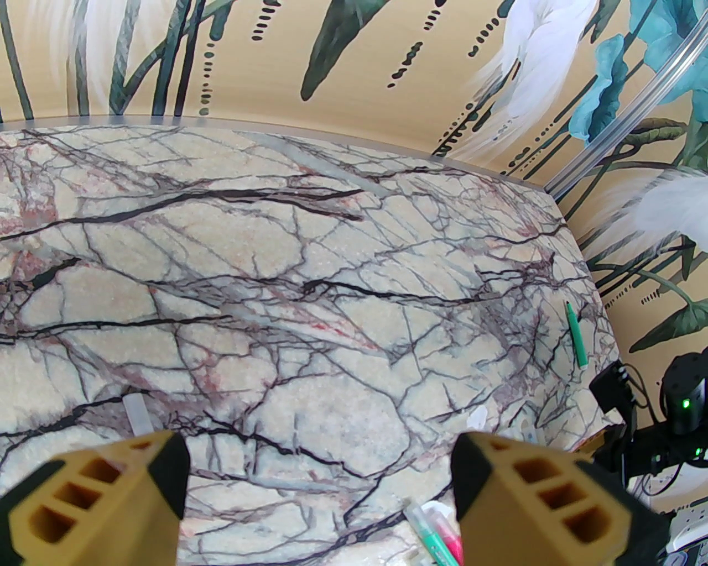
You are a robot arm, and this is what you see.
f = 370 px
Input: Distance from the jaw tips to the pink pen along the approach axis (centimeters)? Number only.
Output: 6
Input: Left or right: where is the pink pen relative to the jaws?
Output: right
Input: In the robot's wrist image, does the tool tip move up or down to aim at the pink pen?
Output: down
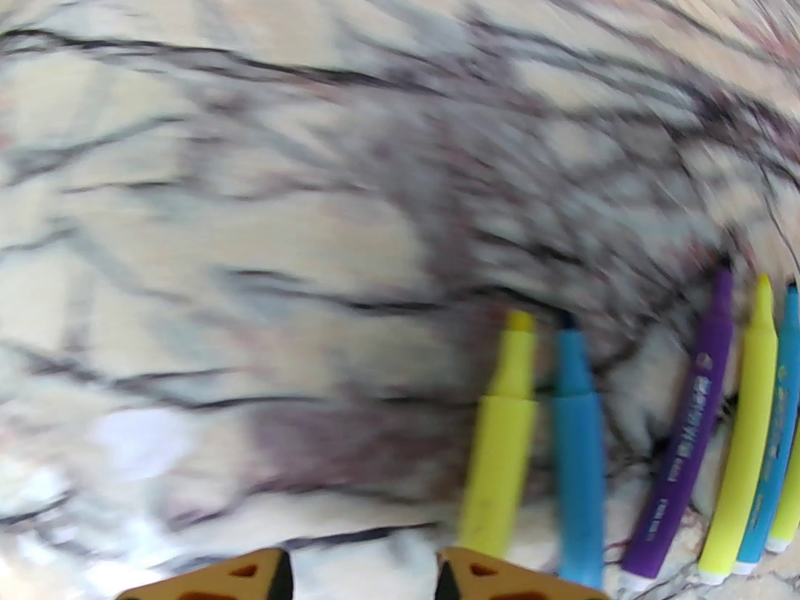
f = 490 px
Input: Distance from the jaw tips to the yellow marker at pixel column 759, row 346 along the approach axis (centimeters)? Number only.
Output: 5
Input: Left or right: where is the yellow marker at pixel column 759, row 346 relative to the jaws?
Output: right
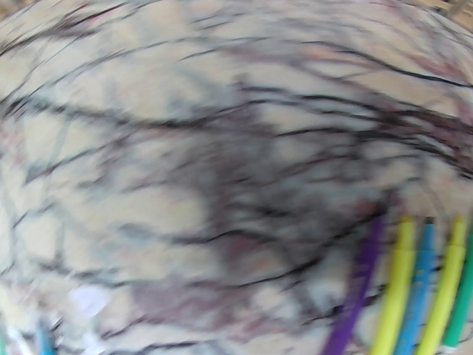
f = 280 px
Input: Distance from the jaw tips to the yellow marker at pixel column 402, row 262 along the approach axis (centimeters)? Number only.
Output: 7
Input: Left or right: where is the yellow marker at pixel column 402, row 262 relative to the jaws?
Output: right
